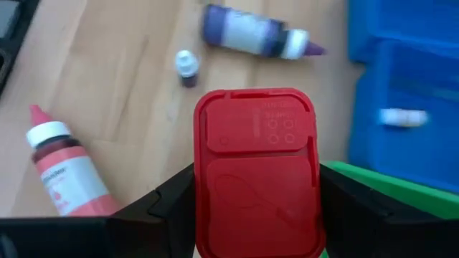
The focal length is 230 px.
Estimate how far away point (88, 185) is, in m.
0.173
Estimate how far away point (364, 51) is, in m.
0.214
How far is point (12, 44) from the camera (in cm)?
21.5
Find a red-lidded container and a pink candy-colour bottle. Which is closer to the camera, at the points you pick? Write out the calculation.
Red-lidded container: at (259, 212), depth ≈ 7.7 cm
Pink candy-colour bottle: at (82, 198), depth ≈ 16.7 cm
Compare the depths: 7.7 < 16.7
Closer to the camera: red-lidded container
